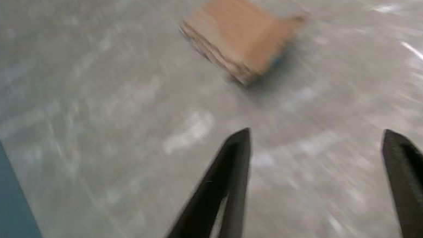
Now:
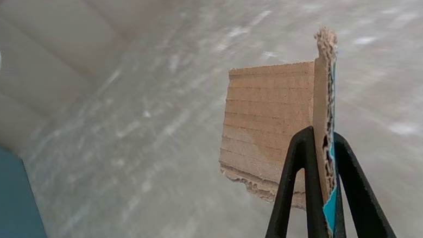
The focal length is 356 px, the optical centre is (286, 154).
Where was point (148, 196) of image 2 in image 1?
[106, 55]
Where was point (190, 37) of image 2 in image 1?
out of view
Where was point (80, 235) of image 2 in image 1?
[22, 89]
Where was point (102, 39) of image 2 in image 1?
out of view
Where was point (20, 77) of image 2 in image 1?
out of view
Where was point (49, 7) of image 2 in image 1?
out of view
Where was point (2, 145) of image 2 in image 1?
out of view
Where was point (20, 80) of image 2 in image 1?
out of view
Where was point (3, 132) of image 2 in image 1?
out of view
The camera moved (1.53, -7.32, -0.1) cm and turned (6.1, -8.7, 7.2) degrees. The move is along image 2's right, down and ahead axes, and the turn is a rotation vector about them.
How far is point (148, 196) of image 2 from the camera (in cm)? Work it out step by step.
Same point in image 1: (106, 55)
Lens distortion: small
Corrected for the turn = (106, 55) rotated by (-6.1, 8.7, -7.2) degrees = (165, 118)
Shift in y = 118 - 196 = -78 px
Pixels from centre = 118 - 154 = -36 px
Depth = (focal length * move down - pixels from centre * move ahead) / shift = (356 * (-7.32) - (-36) * (-0.1)) / (-78) = (-2605.92 - 3.6) / (-78) = -2609.52 / (-78) = 33.5 cm
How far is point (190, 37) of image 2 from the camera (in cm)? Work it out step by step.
Same point in image 1: out of view, so can't triangulate
Depth by eye ≈ 43.2 cm
